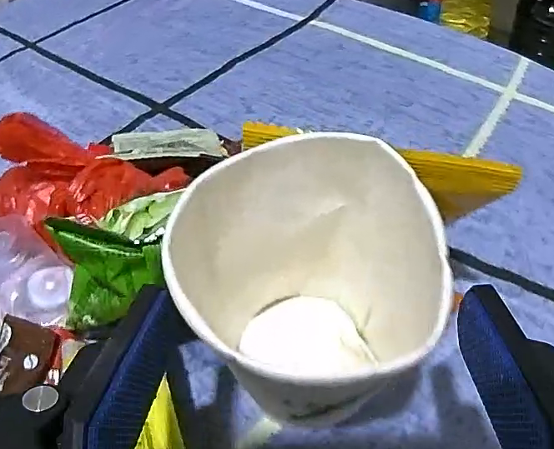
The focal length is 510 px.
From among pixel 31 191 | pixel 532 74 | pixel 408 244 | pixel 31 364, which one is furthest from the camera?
pixel 532 74

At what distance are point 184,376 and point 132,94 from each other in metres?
0.20

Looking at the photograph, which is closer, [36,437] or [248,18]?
[36,437]

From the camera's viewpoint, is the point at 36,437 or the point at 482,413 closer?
the point at 36,437

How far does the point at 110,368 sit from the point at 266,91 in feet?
0.82

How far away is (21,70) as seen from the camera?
1.104 feet

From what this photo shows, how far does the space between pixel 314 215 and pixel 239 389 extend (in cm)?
7.1

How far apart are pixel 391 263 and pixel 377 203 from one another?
0.02 meters

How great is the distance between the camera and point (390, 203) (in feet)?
0.46

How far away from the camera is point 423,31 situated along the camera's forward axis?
0.37 metres

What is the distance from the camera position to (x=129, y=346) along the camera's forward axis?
3.75 inches

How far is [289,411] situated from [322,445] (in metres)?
0.03

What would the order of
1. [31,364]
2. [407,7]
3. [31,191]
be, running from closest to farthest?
1. [31,364]
2. [31,191]
3. [407,7]

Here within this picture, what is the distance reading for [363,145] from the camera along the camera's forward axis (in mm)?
138

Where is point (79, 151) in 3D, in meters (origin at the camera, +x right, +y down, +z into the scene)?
(-0.082, -0.029, 0.200)

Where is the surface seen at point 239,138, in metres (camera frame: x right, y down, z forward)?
(-0.021, -0.047, 0.278)

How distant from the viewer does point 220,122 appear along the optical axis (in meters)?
0.29

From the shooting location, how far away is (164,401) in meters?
0.15

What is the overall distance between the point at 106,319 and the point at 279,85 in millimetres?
202

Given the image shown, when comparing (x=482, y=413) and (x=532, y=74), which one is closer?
(x=482, y=413)

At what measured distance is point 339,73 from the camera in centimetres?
32.6

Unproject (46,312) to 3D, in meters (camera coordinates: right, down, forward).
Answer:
(-0.088, 0.035, 0.180)

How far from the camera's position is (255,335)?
0.17 m
